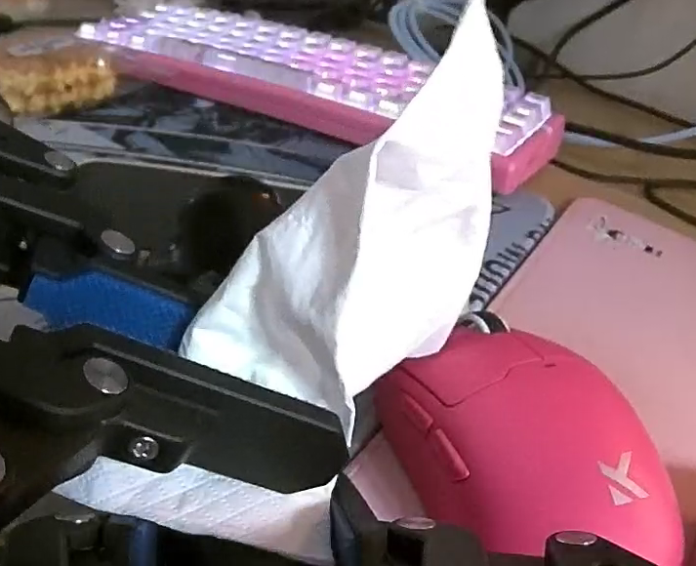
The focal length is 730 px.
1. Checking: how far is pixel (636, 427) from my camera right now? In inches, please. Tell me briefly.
Pixel (636, 427) appears at a camera distance of 6.5 inches.
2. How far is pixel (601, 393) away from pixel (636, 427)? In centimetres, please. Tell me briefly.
The estimated distance from pixel (636, 427) to pixel (601, 393) is 1.2 centimetres.
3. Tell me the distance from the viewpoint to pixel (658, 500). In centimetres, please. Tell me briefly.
The range from the camera to pixel (658, 500) is 15.0 centimetres.
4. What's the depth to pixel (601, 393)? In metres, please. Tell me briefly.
The z-distance from the camera to pixel (601, 393) is 0.172 metres.
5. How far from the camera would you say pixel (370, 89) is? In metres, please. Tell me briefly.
The camera sees pixel (370, 89) at a depth of 0.396 metres.
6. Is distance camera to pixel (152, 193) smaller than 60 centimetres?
yes
